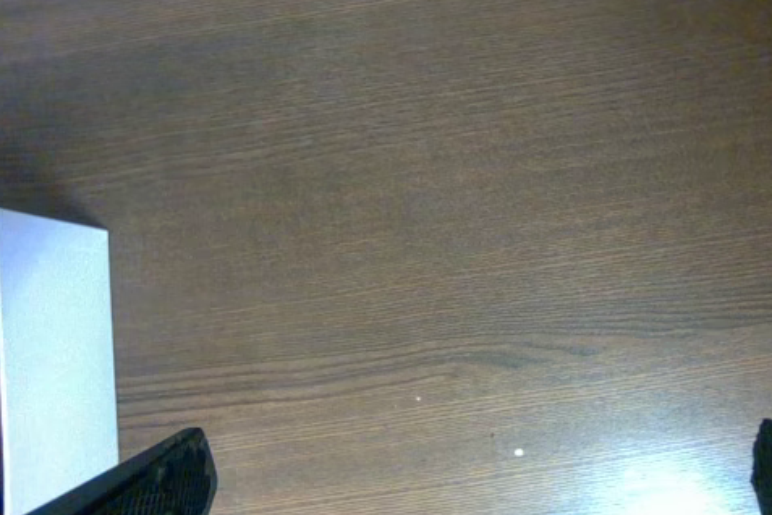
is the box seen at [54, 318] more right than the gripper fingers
no
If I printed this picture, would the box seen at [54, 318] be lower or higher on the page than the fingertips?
The box seen at [54, 318] is higher in the picture.
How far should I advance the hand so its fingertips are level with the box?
The approach depth from the fingertips to the box is about 7.7 inches.
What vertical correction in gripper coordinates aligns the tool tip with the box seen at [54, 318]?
The gripper's vertical error to the box seen at [54, 318], expressed in its own frame, is 3.4 inches down.
